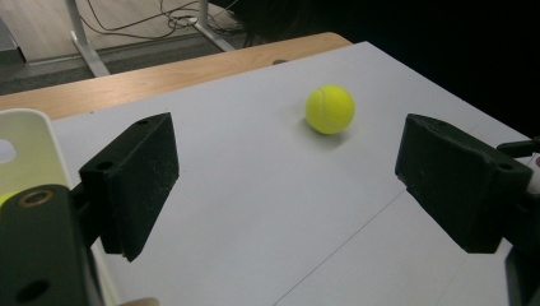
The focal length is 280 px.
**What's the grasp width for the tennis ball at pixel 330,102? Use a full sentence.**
A grasp on the tennis ball at pixel 330,102 requires a jaw opening of about 63 mm.

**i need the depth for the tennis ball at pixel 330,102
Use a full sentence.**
The tennis ball at pixel 330,102 lies at roughly 351 mm from the camera.

